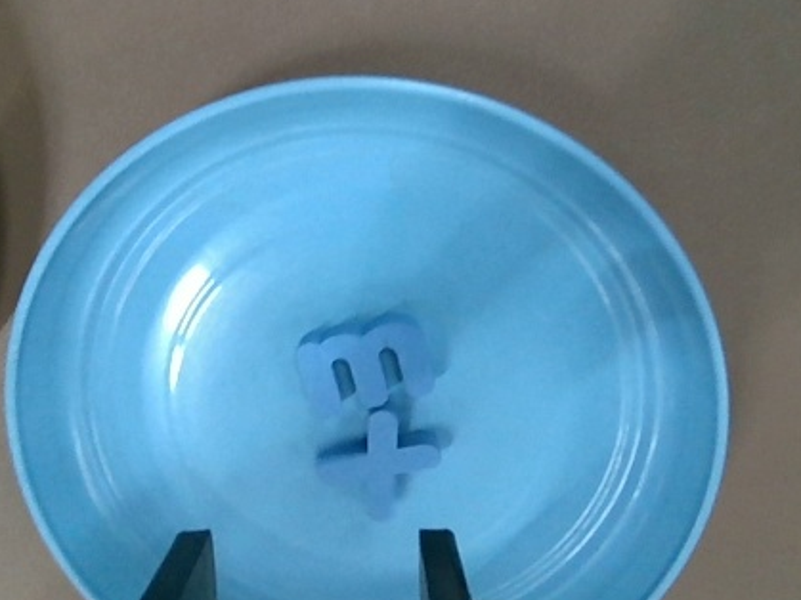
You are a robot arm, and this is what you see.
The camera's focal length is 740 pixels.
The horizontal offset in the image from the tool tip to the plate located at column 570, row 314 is 6.9 cm to the right.
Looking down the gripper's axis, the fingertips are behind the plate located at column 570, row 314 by 4.9 cm.
